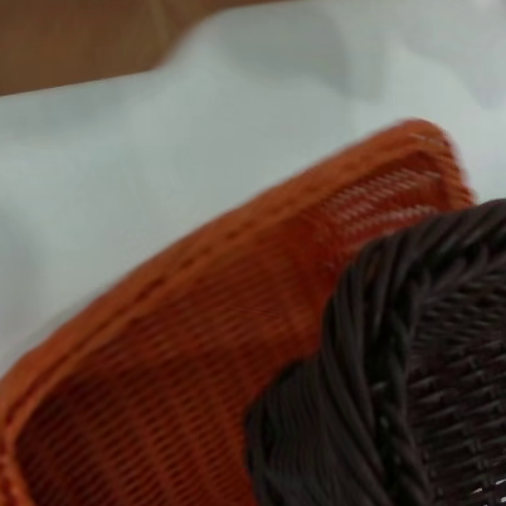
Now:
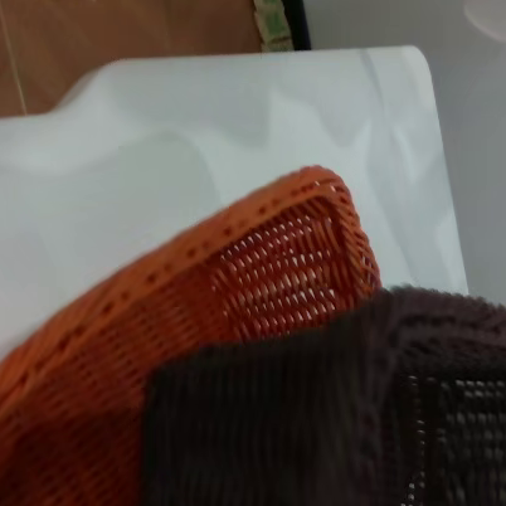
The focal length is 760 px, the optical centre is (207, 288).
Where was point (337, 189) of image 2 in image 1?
[438, 143]
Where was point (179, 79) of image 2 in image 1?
[290, 29]
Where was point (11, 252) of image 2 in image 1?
[117, 203]
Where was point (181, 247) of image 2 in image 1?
[265, 205]
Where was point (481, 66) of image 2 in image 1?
out of view
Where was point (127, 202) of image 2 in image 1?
[231, 154]
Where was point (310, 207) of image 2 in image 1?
[407, 161]
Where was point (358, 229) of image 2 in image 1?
[461, 184]
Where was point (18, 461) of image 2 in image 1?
[117, 392]
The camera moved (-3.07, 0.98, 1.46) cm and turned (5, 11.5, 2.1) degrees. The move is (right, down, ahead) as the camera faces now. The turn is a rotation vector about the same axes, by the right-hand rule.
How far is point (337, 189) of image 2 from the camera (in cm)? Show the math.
In image 1: (438, 143)
Lens distortion: small
Corrected for the turn = (438, 143) rotated by (-5, -11.5, -2.1) degrees = (273, 210)
Disparity in x = 273 - 337 = -64 px
Pixels from centre = 273 - 207 = 66 px
Depth = (focal length · move right - pixels from centre · move ahead) / disparity = (760 · (-3.07) - 66 · 1.46) / (-64) = (-2333.2 - 96.36) / (-64) = -2429.56 / (-64) = 38.0 cm
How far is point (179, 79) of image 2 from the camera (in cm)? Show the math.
In image 1: (290, 29)
Lens distortion: small
Corrected for the turn = (290, 29) rotated by (-5, -11.5, -2.1) degrees = (129, 101)
Disparity in x = 129 - 179 = -50 px
Pixels from centre = 129 - 207 = -78 px
Depth = (focal length · move right - pixels from centre · move ahead) / disparity = (760 · (-3.07) - (-78) · 1.46) / (-50) = (-2333.2 - (-113.88)) / (-50) = -2219.32 / (-50) = 44.4 cm
